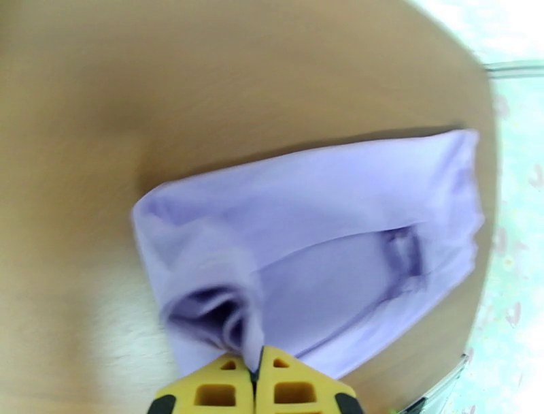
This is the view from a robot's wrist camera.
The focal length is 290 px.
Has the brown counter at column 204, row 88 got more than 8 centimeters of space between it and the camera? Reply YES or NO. YES
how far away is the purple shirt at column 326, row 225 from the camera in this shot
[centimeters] Around 24.4 centimeters
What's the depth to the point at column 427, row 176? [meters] Around 0.291 meters
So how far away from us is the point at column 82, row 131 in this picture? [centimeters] Around 16.1 centimeters
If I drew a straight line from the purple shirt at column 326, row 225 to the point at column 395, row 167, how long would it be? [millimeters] Around 102 millimeters
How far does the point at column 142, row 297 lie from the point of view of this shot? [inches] Around 7.6 inches
